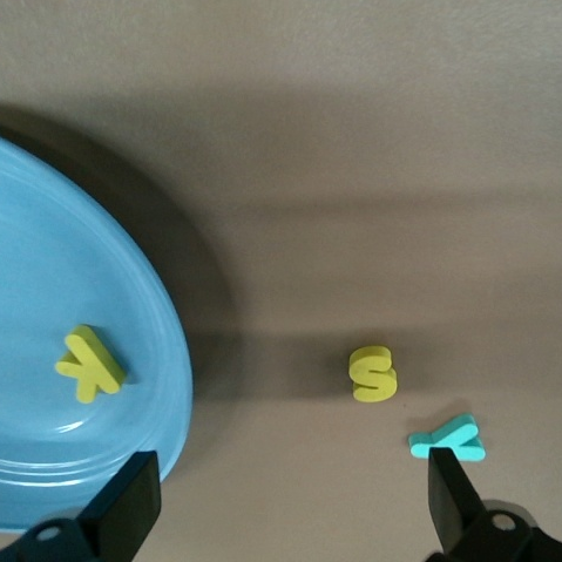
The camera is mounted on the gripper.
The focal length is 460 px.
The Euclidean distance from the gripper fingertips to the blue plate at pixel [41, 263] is 12.7 centimeters.
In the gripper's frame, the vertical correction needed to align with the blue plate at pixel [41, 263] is 6.9 centimeters up.
